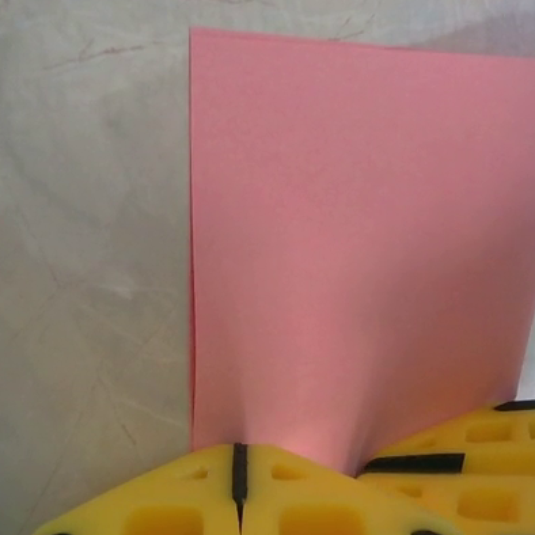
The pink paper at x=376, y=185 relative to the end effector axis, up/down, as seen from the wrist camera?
45 millimetres up
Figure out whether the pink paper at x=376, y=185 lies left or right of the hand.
Right
